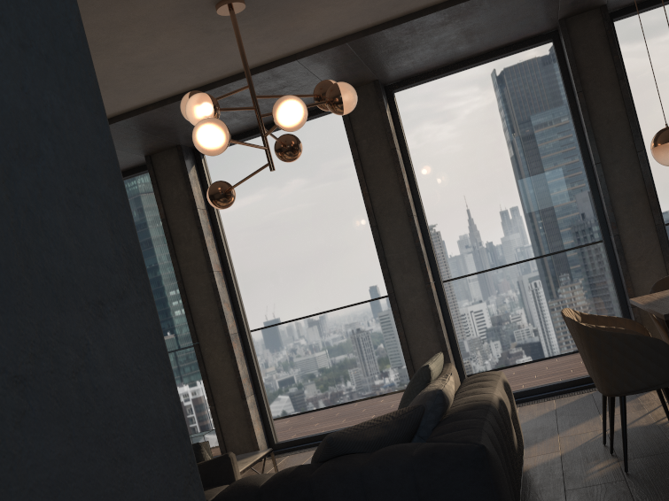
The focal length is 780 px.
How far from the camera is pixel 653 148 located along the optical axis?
4.72 m

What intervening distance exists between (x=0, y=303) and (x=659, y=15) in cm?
695

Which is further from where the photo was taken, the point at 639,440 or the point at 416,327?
the point at 416,327

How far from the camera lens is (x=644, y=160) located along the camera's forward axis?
6.29 meters

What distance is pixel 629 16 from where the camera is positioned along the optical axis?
21.7ft

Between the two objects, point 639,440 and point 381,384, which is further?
point 381,384

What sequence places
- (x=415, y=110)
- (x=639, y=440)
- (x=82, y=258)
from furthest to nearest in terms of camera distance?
1. (x=415, y=110)
2. (x=639, y=440)
3. (x=82, y=258)

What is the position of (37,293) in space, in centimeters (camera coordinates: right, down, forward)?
(-23, 3, 60)

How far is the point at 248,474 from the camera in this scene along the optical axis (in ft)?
21.5

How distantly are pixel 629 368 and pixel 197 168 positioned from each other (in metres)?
4.76

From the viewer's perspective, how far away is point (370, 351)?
7.13m

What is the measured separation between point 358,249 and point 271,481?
13.9ft

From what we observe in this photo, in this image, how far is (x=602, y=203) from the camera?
6.57 metres

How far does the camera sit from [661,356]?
387 cm

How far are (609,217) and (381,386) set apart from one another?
2.47 m

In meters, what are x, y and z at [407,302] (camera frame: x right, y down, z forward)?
(0.63, 0.45, 6.78)

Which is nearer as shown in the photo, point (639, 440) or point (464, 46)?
point (639, 440)

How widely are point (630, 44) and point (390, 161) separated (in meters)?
2.19

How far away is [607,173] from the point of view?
20.9ft

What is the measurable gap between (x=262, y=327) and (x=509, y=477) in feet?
14.3

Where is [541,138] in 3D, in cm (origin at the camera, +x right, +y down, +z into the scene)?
(178, -95, 678)

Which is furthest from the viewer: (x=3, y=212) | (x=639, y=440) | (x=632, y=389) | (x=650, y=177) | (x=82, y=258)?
(x=650, y=177)

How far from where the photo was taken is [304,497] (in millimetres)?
2968
